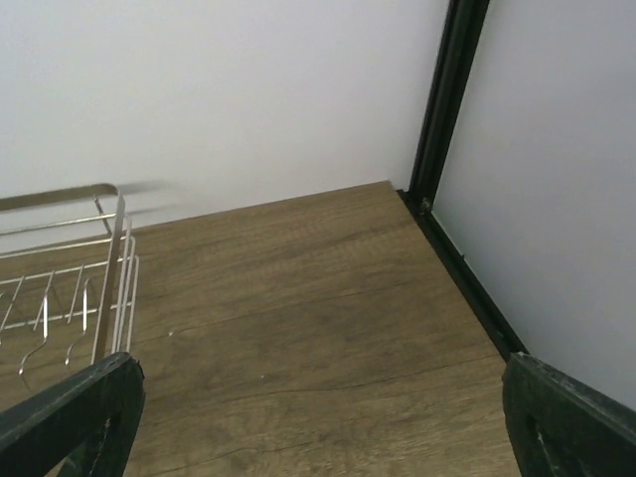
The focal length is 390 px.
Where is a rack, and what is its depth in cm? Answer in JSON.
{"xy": [70, 258], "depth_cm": 45.1}
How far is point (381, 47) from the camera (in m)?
0.409
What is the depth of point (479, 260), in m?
0.475
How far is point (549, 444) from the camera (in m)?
0.080
